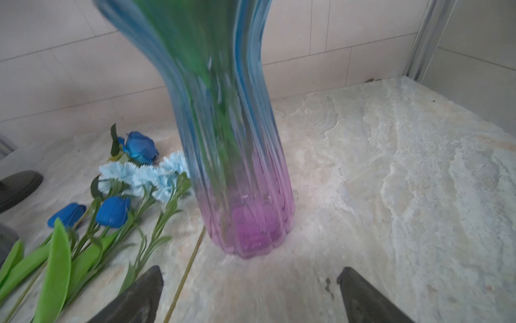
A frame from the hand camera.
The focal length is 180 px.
Input: distance gripper fingertips→the green leaf seen at 52,294? Tell me briefly.
Output: 24.2 centimetres away.
Input: distance gripper fingertips→the bloom seen at 138,147? Tell me briefly.
Output: 32.9 centimetres away.
